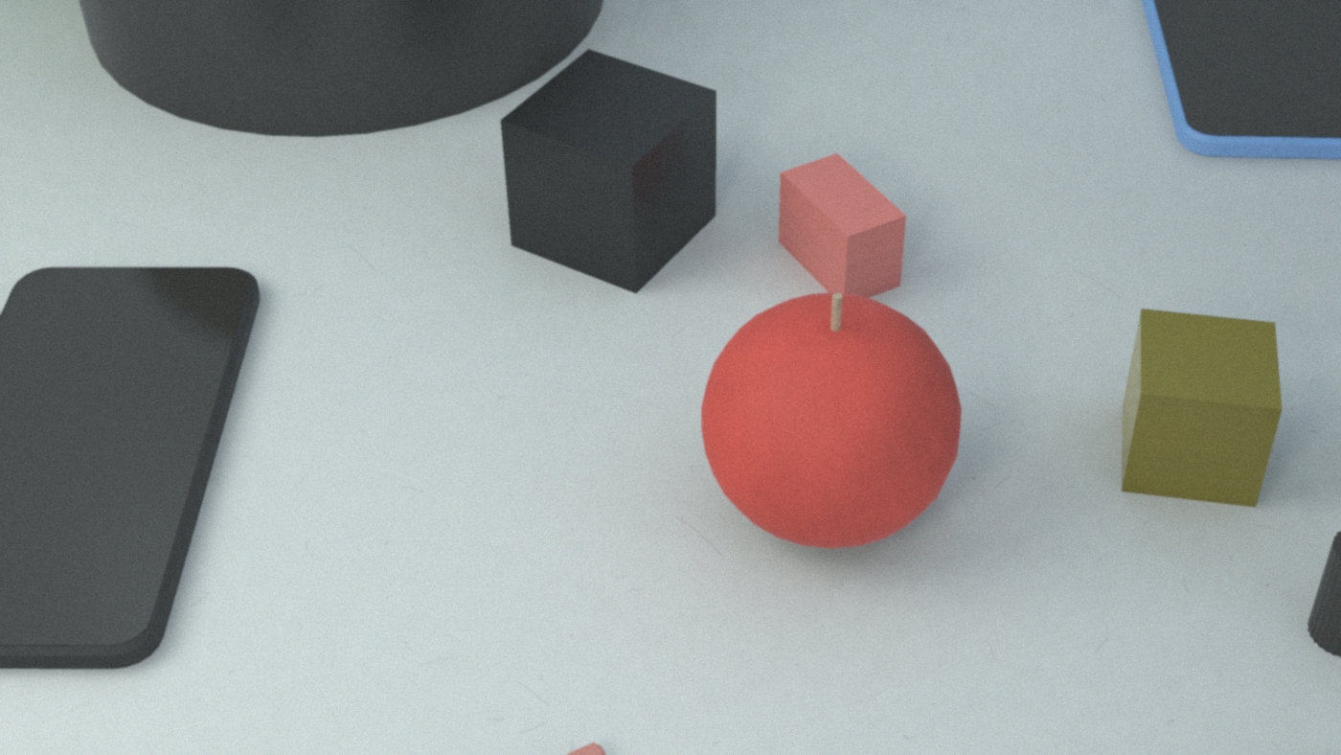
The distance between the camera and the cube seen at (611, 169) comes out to 55.5 cm.
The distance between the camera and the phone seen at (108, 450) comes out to 51.9 cm.
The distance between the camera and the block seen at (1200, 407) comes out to 48.9 cm.
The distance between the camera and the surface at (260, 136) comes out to 64.8 cm.
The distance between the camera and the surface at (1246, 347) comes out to 50.3 cm.
